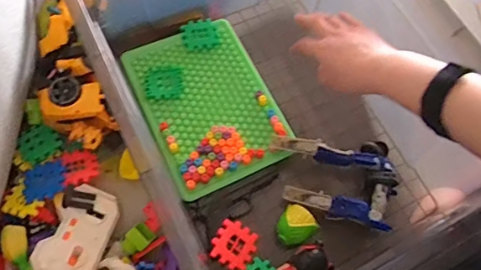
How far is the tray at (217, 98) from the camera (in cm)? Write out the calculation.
Edge pixels: (185, 25), (255, 173)
True span ~ 23.5 cm
Span in the image = sqrt((255 - 185)**2 + (173 - 25)**2) = 164 px
Focal length ~ 470 px
Depth = focal length * true span / span in the image = 470 * 23.5 / 164 = 67.3 cm
